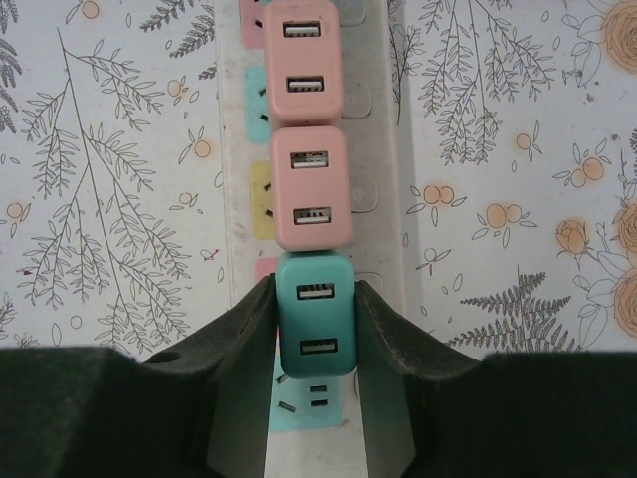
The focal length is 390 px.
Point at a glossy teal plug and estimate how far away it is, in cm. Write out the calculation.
Pixel: (317, 319)
Edges: (313, 253), (320, 377)
Span in pixels = sqrt((320 - 313)**2 + (377 - 253)**2) = 124 px
True span ~ 4.0 cm
Distance = focal length * true span / span in pixels = 390 * 4.0 / 124 = 12.6 cm
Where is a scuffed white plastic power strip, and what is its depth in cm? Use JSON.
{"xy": [383, 149], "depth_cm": 17.4}
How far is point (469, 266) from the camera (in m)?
0.208
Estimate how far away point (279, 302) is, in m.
0.127
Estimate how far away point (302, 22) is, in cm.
12.6
